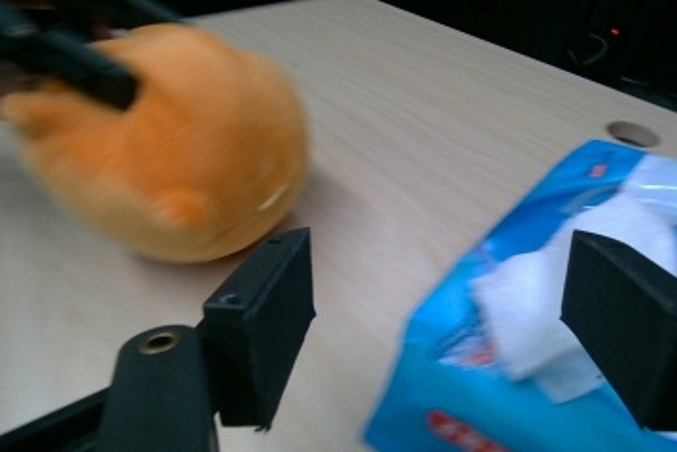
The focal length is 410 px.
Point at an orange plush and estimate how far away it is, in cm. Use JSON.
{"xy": [176, 188], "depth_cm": 19.0}
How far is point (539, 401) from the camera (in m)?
0.131
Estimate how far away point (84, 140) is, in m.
0.186
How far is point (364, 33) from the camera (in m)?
0.558
